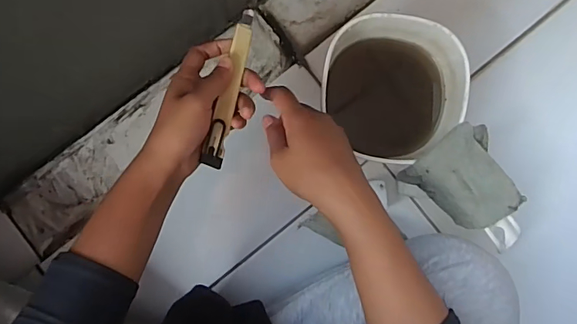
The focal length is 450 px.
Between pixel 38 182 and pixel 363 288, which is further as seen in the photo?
pixel 38 182

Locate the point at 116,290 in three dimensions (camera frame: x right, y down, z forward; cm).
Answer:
(-14.2, 10.5, 36.6)

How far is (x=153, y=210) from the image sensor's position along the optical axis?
37.5cm

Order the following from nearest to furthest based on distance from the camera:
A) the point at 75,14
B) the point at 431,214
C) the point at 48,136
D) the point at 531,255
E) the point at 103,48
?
the point at 75,14 < the point at 103,48 < the point at 48,136 < the point at 431,214 < the point at 531,255

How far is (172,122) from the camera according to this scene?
0.374 metres

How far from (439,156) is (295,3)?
0.275 metres

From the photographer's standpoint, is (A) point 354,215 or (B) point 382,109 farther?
(B) point 382,109

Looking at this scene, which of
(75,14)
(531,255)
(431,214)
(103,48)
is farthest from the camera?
(531,255)

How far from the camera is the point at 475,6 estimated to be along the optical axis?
1.865ft

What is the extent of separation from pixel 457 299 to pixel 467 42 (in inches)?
12.82

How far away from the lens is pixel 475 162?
440mm

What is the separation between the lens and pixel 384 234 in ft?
1.143

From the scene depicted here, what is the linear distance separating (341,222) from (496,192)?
17.5cm

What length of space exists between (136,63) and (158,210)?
185 mm

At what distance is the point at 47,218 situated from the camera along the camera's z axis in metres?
0.545

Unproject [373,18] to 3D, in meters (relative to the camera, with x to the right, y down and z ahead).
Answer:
(0.083, -0.140, 0.438)

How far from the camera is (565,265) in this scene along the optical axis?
0.604 meters

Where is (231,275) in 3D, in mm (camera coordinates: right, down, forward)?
(-68, 134, 532)

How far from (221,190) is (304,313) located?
0.243 metres

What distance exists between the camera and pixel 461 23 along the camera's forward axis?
56.4 centimetres

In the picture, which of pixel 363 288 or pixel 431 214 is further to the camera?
pixel 431 214

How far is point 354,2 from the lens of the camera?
572 millimetres

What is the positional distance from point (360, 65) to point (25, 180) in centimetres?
44.7
